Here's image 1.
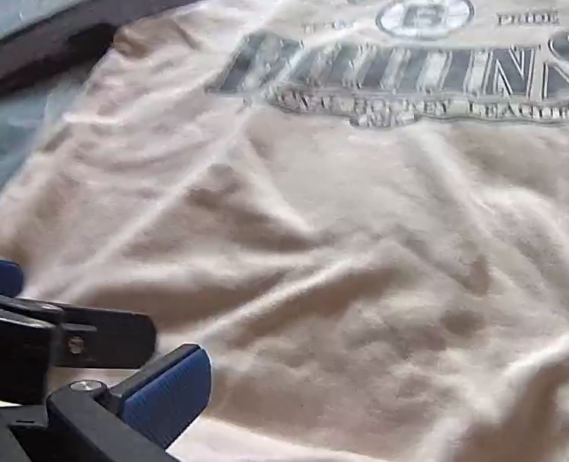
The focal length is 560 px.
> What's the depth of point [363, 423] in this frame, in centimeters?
approx. 17.3 cm
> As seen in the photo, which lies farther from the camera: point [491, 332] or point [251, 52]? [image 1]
point [251, 52]
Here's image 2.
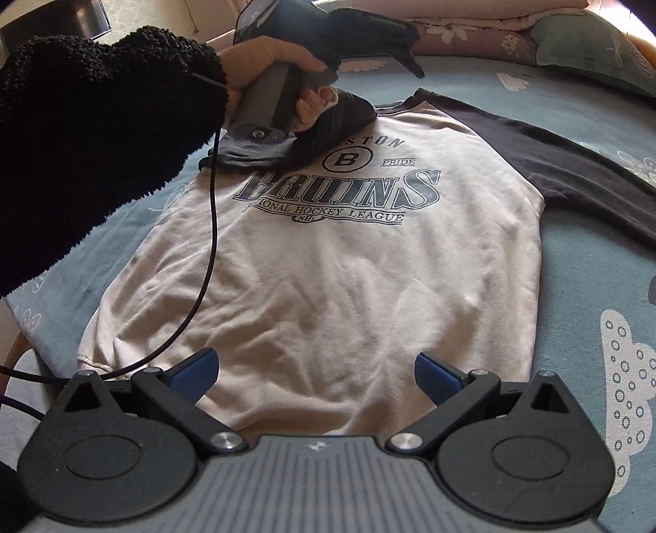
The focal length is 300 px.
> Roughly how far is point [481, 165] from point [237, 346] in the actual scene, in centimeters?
approx. 28.8 cm
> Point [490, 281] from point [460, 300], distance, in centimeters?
approx. 2.8 cm
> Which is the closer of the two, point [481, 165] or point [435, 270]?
point [435, 270]
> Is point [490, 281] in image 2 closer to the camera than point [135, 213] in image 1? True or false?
true
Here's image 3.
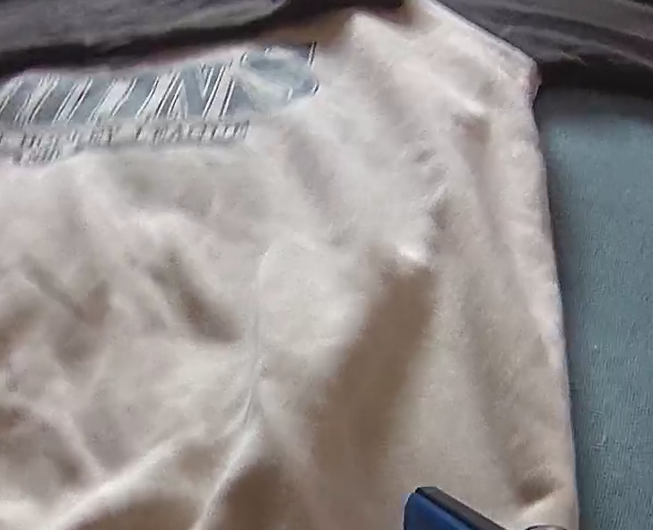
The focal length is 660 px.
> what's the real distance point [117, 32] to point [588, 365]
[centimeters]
approx. 29.8 cm
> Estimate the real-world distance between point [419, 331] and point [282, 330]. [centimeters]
approx. 4.2 cm
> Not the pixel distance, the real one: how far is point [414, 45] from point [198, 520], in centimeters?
approx. 25.2 cm
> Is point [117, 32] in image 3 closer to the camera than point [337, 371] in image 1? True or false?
false
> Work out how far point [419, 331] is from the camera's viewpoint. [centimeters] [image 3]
approx. 20.4 cm
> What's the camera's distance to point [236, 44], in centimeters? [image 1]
approx. 36.4 cm
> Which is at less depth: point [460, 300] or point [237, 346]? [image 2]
point [460, 300]
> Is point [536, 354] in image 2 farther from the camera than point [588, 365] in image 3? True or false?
false
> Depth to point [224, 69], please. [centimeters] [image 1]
approx. 34.6 cm
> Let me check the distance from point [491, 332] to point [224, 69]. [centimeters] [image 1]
approx. 24.0 cm
